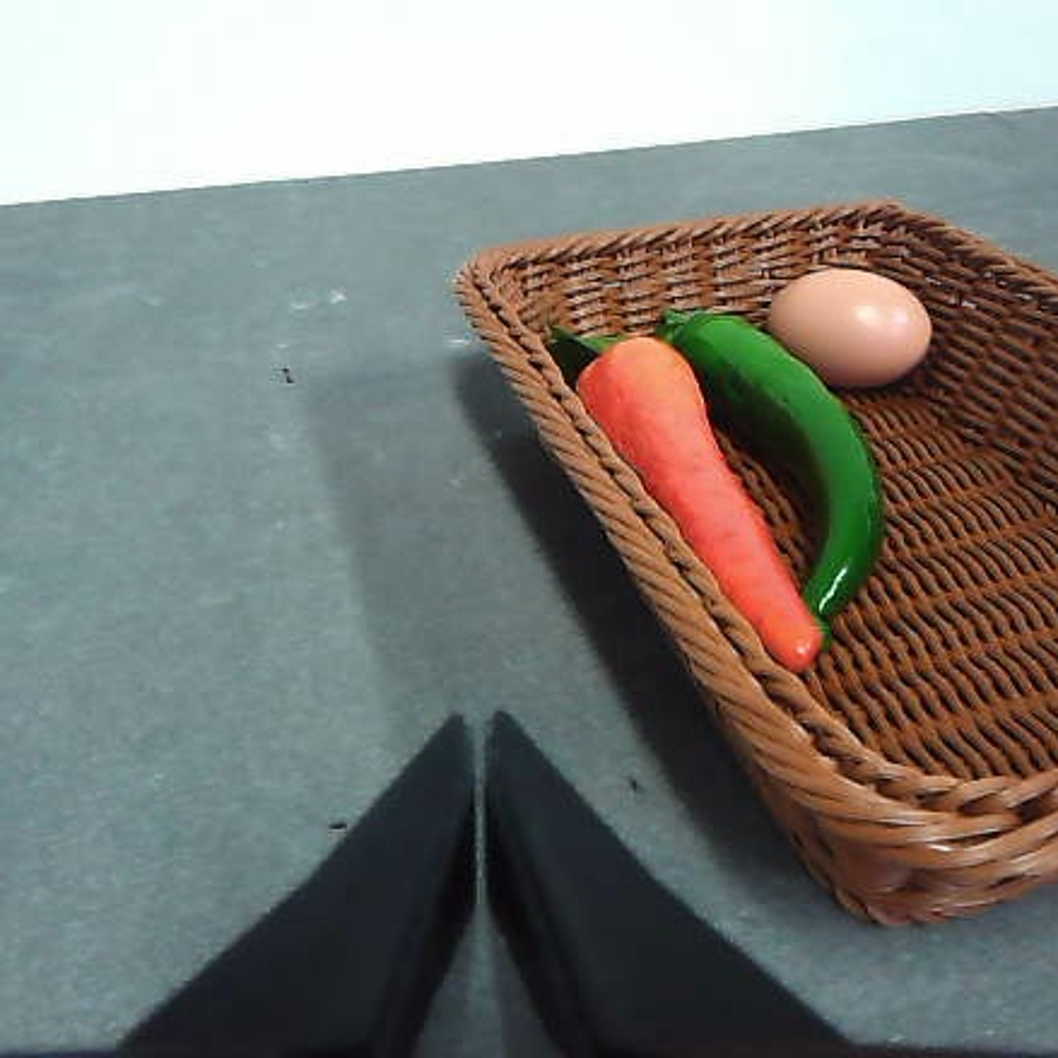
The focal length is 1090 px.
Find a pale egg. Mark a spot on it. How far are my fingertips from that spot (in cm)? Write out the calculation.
Where the fingertips would meet: pixel (489, 744), depth: about 12.3 cm
Pale egg: pixel (849, 328), depth: about 40.4 cm
Ahead = object depth - fingertip depth = 40.4 - 12.3 = 28.1 cm
Right of the fingertips: about 13.5 cm
Down from the fingertips: about -8.6 cm
Straight-line distance = sqrt(ahead^2 + right^2 + down^2) = sqrt(28.1^2 + 13.5^2 + (-8.6)^2) = 32.3 cm
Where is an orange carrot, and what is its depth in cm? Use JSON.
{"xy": [692, 483], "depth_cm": 31.6}
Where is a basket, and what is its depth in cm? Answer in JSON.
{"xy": [1042, 818], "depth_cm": 18.5}
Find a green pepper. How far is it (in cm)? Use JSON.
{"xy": [806, 439], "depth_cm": 34.6}
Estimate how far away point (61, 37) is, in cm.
64.9
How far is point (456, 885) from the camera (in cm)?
10.2
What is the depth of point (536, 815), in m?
0.10
